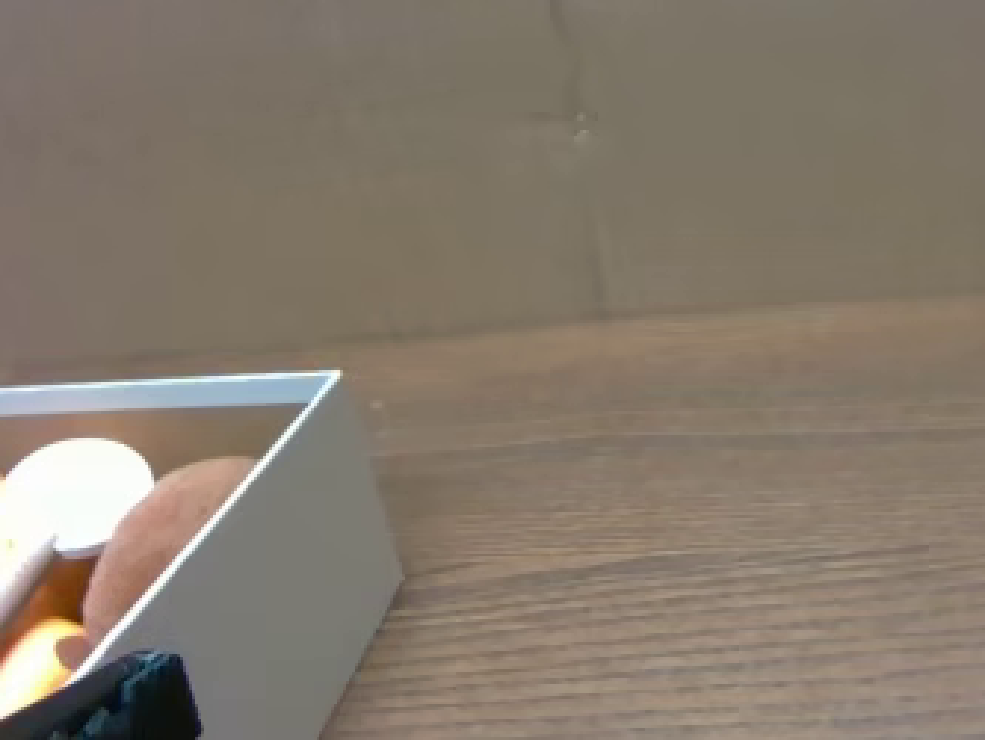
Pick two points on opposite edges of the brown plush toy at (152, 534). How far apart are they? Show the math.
True size ≈ 6.6 cm
Opposite edges: (84, 611), (220, 459)
Size in the image = √((220 − 84)² + (611 − 459)²) = 204 px
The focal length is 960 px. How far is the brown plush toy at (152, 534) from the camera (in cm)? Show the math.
Distance = focal length × true size / size in the image = 960 × 6.6 / 204 = 31.1 cm
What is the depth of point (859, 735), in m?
0.313
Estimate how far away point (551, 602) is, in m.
0.393
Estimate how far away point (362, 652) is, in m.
0.379
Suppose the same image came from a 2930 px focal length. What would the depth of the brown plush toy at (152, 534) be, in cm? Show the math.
Distance = focal length × true size / size in the image = 2930 × 6.6 / 204 = 94.8 cm
